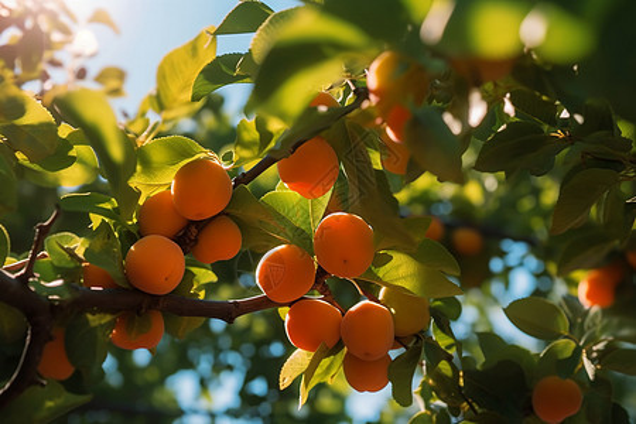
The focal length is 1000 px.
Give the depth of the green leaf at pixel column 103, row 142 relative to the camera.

Roughly 613mm

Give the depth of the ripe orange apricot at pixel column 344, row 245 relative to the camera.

Roughly 677mm

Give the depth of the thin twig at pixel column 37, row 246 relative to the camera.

Roughly 629mm

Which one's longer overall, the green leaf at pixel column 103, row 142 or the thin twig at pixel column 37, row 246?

The green leaf

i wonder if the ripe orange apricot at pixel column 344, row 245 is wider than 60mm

No

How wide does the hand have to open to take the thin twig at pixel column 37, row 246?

Roughly 6mm

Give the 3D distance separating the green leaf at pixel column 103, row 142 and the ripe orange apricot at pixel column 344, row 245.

Roughly 175mm

